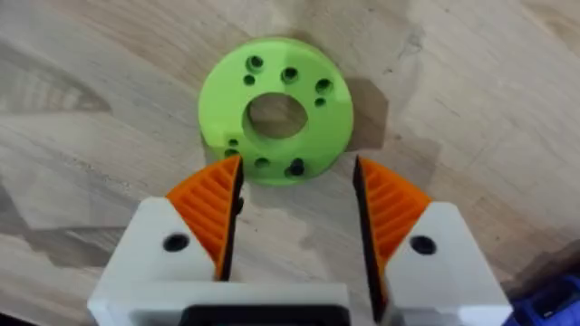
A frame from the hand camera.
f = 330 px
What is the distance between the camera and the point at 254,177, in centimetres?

20.8 centimetres

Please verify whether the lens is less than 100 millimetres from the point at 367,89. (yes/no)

no

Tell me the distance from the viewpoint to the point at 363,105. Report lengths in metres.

0.204 metres

